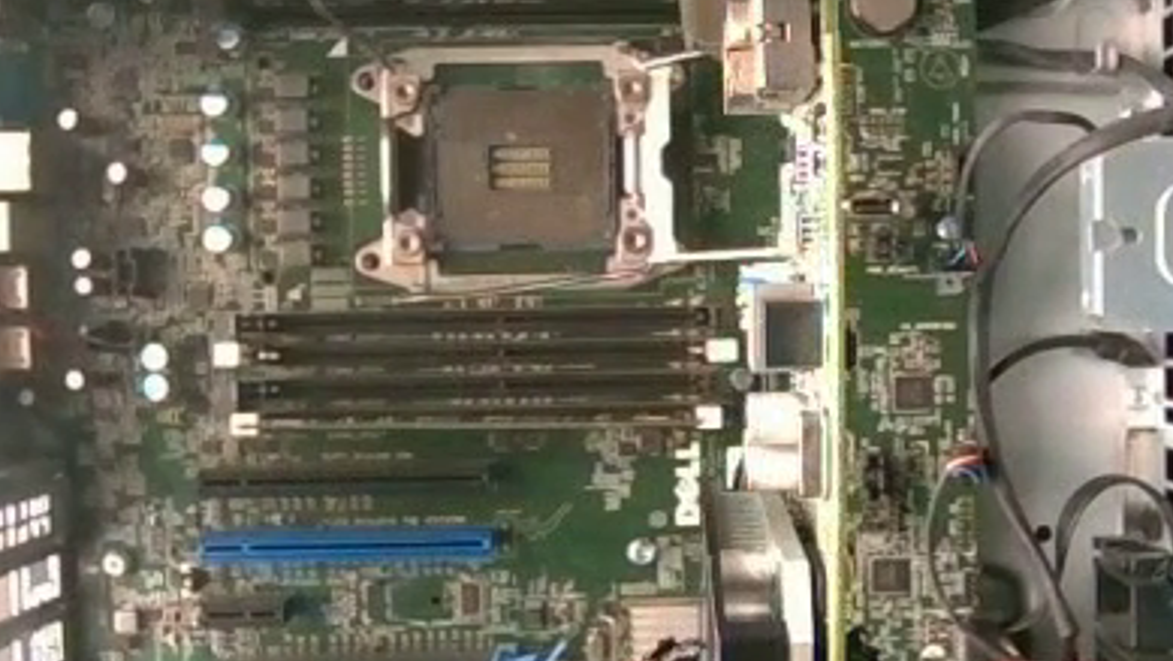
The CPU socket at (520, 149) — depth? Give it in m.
Roughly 0.369 meters from the viewpoint.
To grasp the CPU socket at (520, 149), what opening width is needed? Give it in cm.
I'd estimate 8.6 centimeters.
